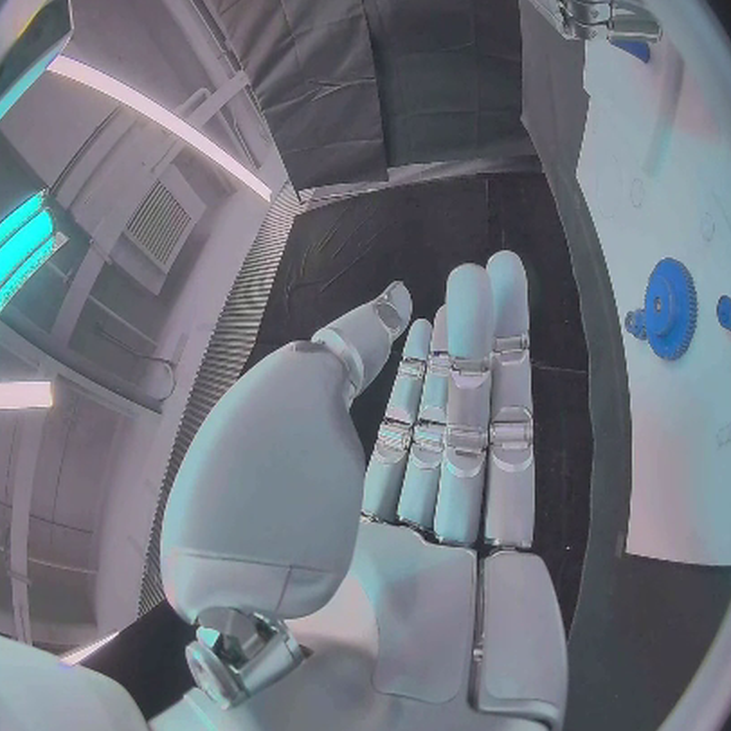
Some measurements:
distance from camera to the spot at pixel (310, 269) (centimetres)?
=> The camera is 117.7 centimetres from the spot at pixel (310, 269).
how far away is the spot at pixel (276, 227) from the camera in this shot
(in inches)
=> Around 60.2 inches.
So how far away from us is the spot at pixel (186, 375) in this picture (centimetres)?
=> Estimated at 123.2 centimetres.
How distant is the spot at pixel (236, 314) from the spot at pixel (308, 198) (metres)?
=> Somewhere around 0.793 metres.
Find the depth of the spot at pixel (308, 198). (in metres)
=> Around 1.507 metres.
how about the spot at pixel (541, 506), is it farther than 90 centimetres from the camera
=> Nope
